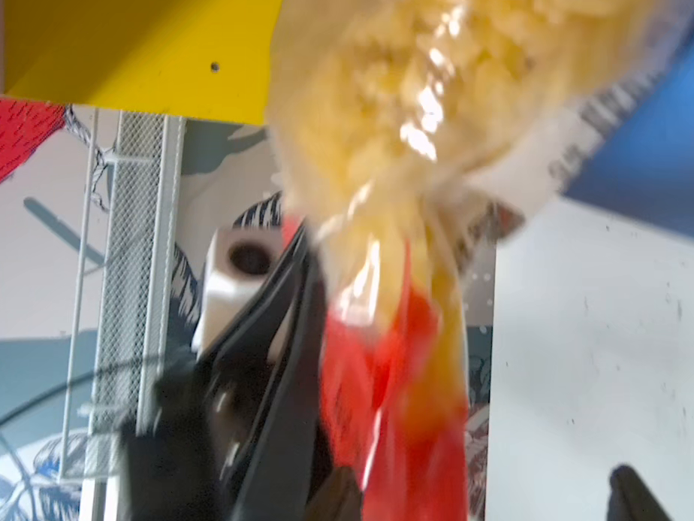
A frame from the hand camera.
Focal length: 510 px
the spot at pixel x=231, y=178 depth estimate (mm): 580
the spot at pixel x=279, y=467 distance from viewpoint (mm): 166
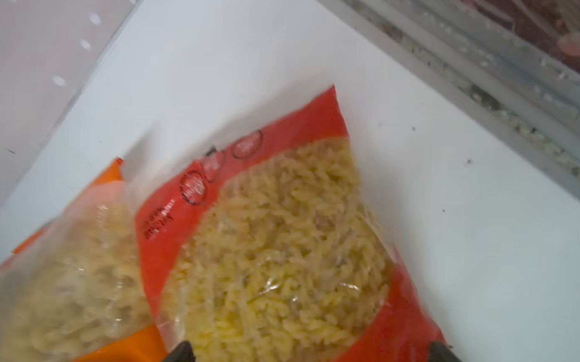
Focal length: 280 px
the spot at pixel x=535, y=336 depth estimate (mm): 130
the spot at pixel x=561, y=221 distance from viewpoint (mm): 134
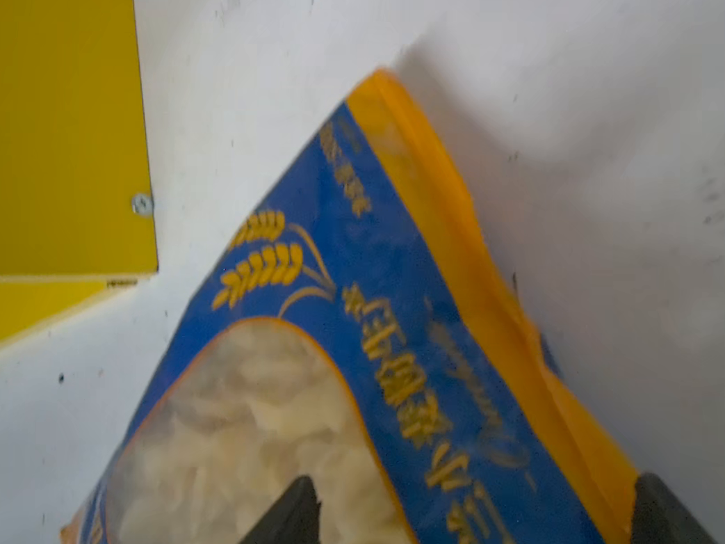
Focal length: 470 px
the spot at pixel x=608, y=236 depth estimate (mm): 122
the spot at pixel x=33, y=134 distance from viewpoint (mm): 252
